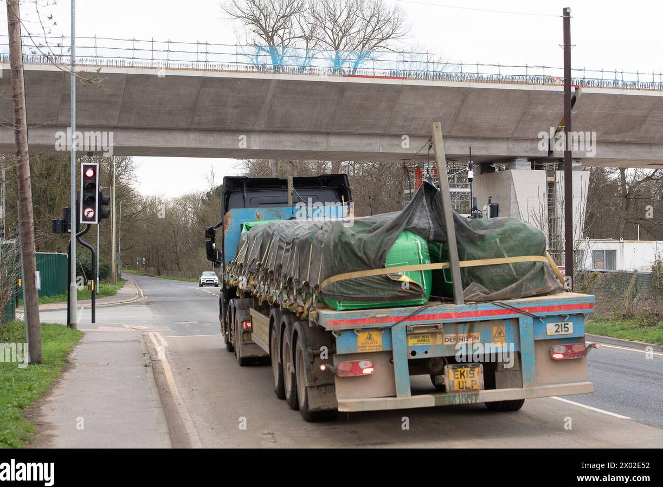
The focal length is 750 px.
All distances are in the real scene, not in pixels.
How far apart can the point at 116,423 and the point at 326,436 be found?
233 centimetres

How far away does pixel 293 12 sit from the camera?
51.5 meters

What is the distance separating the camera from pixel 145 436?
7721 millimetres

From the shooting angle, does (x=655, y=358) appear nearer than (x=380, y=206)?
Yes

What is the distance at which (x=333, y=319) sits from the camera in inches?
286

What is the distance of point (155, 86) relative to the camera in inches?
1171

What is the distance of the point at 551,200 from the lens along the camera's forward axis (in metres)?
37.6

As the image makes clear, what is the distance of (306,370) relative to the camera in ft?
27.3

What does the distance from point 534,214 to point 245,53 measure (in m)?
13.2

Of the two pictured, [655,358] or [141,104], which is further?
[141,104]

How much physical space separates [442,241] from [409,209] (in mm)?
500

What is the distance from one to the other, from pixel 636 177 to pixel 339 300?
56.2m

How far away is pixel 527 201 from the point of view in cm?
3573

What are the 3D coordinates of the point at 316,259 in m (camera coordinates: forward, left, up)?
(8.01, 0.16, -0.17)

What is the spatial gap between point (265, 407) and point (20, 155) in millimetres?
5517

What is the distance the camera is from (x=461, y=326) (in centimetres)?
766

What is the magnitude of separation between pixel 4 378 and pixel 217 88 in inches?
835

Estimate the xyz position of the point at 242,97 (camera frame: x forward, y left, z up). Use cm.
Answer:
(3105, 367, 604)

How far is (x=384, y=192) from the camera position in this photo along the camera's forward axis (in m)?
46.3

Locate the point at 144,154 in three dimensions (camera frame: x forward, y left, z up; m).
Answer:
(33.52, 8.33, 3.96)

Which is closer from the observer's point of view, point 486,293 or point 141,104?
point 486,293
